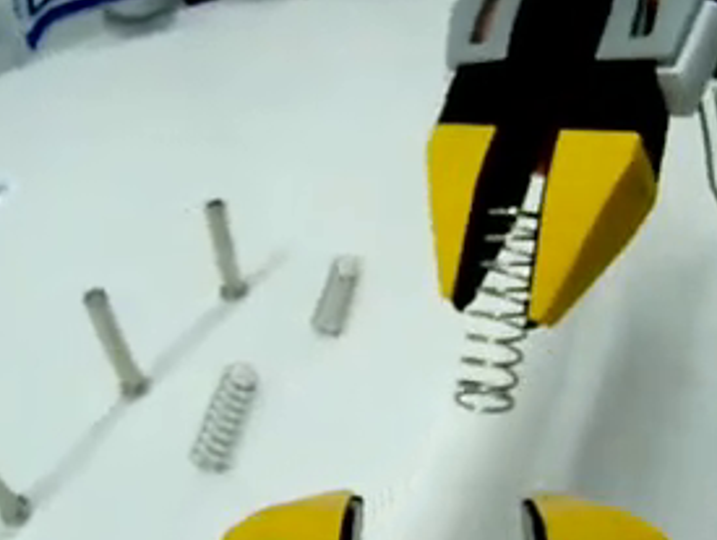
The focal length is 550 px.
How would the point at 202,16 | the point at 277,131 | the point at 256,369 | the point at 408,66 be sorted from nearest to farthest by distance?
the point at 256,369 → the point at 277,131 → the point at 408,66 → the point at 202,16

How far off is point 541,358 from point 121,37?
1.074 metres

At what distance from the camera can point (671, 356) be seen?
0.244 meters

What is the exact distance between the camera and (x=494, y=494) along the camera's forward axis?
0.198 meters

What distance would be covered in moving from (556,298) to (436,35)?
0.798 m

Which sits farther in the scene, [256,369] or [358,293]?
[358,293]

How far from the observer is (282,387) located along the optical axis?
0.823 feet

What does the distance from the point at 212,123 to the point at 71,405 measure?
35.6 centimetres

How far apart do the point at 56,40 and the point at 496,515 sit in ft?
8.004

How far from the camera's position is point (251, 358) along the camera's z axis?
0.877 ft

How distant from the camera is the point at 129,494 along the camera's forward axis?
20.4cm

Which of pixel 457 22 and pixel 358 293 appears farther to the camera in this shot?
pixel 358 293

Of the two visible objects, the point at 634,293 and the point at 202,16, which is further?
the point at 202,16

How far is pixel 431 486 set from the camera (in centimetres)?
20.4

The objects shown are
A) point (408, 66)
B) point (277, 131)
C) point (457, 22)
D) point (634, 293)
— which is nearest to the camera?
point (457, 22)

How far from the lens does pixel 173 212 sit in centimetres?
38.9

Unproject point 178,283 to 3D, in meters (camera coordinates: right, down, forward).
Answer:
(-0.108, 0.009, 0.319)

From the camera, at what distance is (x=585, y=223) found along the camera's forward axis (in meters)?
0.112

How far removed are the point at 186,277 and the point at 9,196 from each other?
252 mm

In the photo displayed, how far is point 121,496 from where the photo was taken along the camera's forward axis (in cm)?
20.3

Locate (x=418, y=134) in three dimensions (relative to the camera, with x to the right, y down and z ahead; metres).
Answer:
(0.052, -0.120, 0.478)

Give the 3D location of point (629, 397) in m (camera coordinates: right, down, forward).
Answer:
(0.123, 0.061, 0.228)

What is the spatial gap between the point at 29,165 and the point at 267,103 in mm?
262
